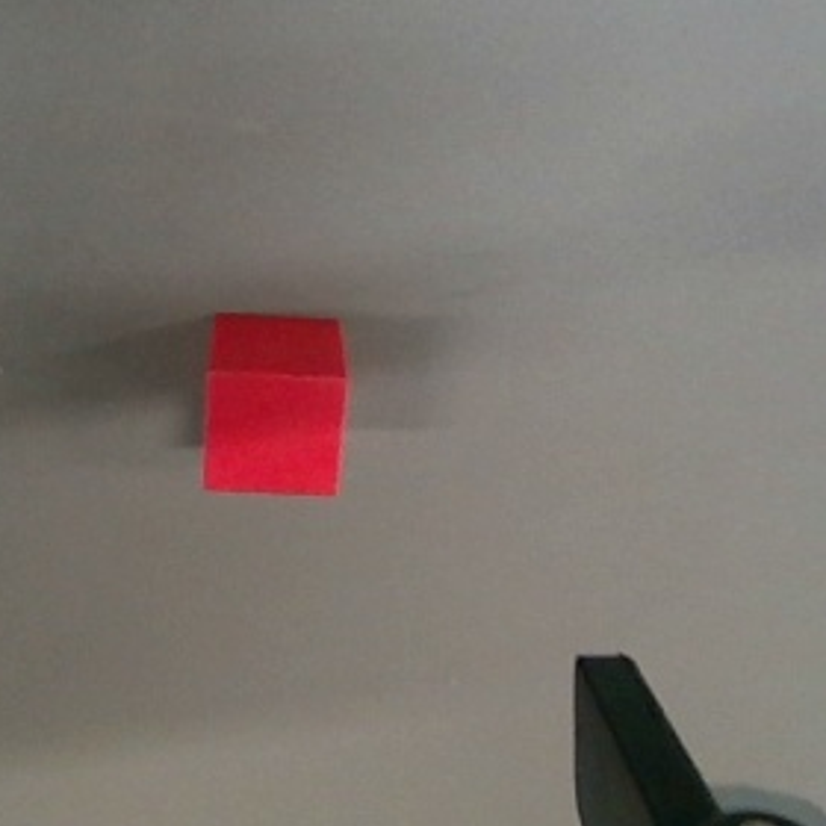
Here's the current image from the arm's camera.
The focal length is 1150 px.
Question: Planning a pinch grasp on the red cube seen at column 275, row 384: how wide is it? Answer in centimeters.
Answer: 3.4 cm

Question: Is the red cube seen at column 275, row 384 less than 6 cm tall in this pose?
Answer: Yes

